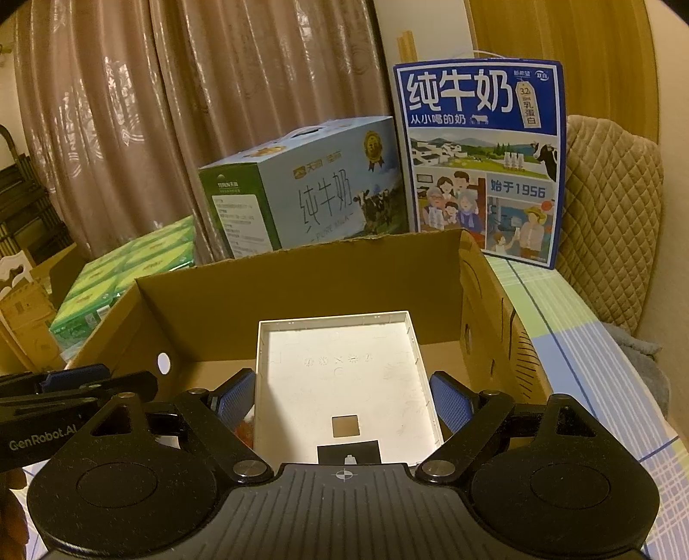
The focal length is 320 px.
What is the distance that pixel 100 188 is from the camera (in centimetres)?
116.6

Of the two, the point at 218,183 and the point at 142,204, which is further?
the point at 142,204

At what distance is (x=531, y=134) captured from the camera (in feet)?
0.978

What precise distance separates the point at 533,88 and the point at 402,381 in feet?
1.169

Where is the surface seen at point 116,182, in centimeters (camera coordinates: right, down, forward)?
(-107.9, -55.0, 117.1)

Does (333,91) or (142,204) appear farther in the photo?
(142,204)

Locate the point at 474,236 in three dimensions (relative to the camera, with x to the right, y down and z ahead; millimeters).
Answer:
(189, -89, 433)

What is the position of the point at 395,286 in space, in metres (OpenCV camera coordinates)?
(0.045, -0.010, 0.278)

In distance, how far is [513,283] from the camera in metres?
0.378

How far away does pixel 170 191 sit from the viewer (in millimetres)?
1253

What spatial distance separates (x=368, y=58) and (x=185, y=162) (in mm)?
834

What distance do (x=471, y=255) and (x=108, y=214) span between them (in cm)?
167.5

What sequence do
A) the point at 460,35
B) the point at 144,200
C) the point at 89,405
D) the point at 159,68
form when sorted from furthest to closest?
the point at 144,200
the point at 159,68
the point at 460,35
the point at 89,405

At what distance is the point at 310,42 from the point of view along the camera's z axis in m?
0.908

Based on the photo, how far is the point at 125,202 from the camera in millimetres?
1245

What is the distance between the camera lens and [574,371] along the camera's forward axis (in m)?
0.251

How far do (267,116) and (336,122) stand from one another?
859mm

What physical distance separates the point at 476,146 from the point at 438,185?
0.276ft

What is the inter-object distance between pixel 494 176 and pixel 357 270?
24.5 centimetres

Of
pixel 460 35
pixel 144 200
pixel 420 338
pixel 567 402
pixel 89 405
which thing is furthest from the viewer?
pixel 144 200

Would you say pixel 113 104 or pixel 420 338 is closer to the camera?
pixel 420 338

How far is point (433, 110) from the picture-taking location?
358 mm

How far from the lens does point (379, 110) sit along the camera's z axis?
3.627 feet
